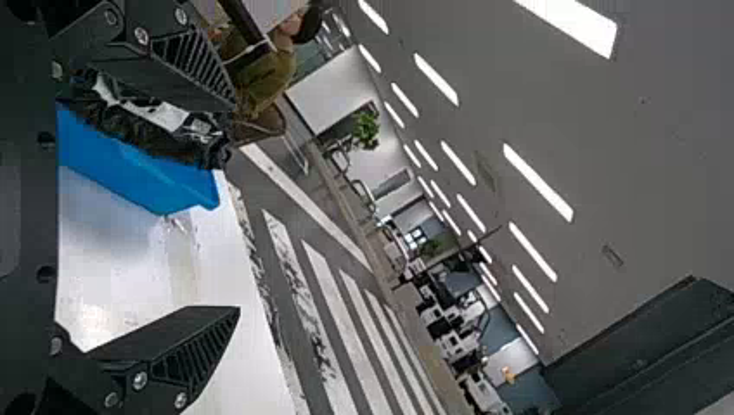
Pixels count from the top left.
Query: Estimate the camera's range to the spot at column 402, row 315.
Result: 7.05m
Query: Estimate the camera's range to the spot at column 591, row 177.
Result: 3.47m
Query: Estimate the camera's range to the spot at column 560, row 215.
Result: 4.61m
Query: Estimate the camera's range to the spot at column 618, row 199.
Result: 3.27m
Query: Estimate the camera's range to the spot at column 637, row 268.
Result: 3.63m
Query: Estimate the camera's range to the spot at column 134, row 161.
Result: 0.42m
Query: What distance separates the spot at column 570, row 49 from the camera?
Result: 2.75m
